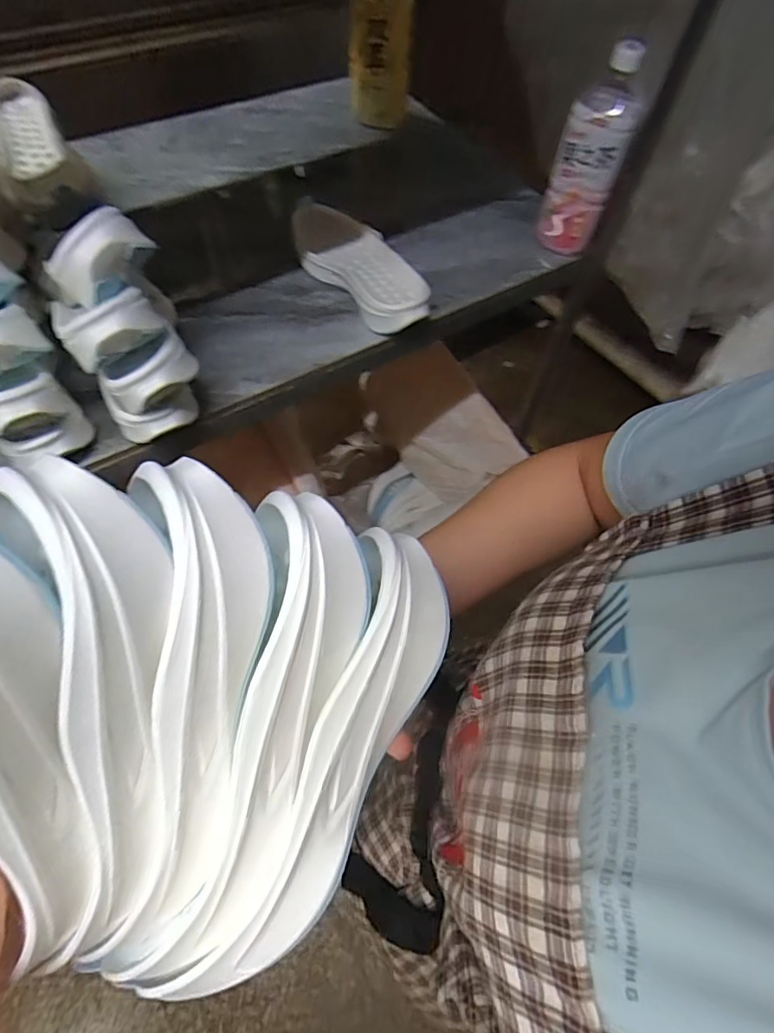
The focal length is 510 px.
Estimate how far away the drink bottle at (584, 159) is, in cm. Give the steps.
Edge pixels: (637, 37), (548, 250)
Physical span ~ 29.1 cm
Span in the image = sqrt((637 - 548)**2 + (250 - 37)**2) = 231 px
Distance = focal length * physical span / span in the image = 510 * 29.1 / 231 = 64.2 cm
